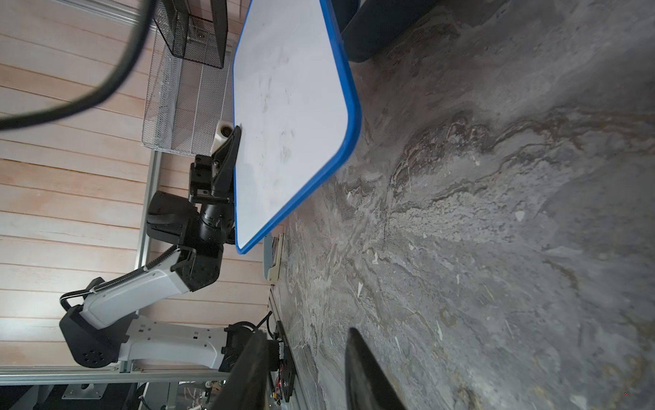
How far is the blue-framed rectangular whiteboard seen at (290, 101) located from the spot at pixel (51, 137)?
34.8 inches.
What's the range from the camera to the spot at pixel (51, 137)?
24.5 inches.
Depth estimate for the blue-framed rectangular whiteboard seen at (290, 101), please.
6.8 inches.
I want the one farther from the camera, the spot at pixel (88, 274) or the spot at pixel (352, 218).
The spot at pixel (88, 274).
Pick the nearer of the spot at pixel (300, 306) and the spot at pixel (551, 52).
The spot at pixel (551, 52).
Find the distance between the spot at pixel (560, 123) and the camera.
5.8 inches.
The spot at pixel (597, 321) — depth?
4.9 inches.
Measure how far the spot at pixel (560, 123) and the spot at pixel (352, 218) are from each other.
9.9 inches.
